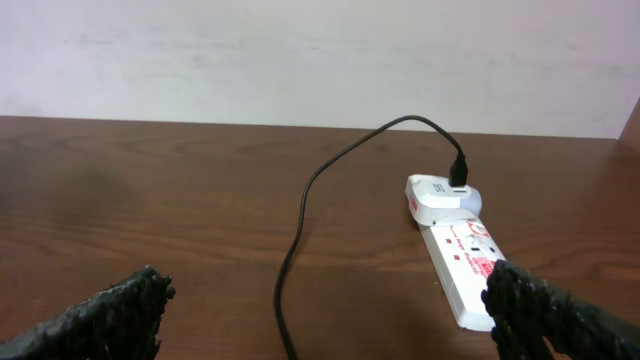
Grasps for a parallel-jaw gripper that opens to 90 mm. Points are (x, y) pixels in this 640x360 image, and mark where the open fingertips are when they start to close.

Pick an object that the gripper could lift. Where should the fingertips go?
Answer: [[427, 261], [497, 239]]

